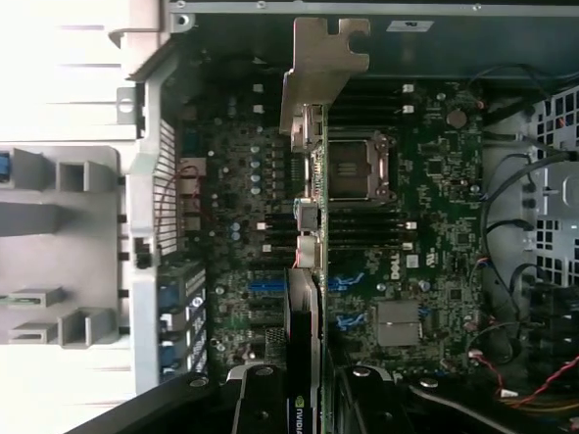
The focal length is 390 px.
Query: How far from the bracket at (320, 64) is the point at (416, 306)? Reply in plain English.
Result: My estimate is 33.1 centimeters.
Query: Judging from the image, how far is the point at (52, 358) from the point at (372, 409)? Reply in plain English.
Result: Roughly 43.5 centimeters in a straight line.
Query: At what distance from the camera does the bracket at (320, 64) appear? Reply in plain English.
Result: 11.7 centimeters.
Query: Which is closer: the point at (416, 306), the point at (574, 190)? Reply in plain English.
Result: Looks like the point at (574, 190).
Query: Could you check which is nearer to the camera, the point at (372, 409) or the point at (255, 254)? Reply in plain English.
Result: Should be the point at (372, 409).
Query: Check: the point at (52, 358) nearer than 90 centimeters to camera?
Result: Yes
